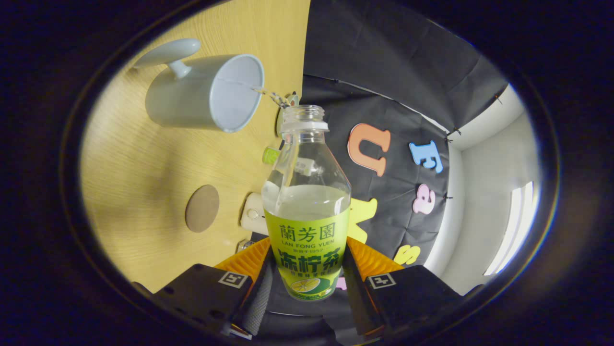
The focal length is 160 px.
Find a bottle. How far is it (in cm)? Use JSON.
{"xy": [305, 191], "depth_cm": 9.2}
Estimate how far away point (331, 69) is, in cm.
69.9
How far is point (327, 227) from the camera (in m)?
0.092
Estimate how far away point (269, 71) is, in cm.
28.1
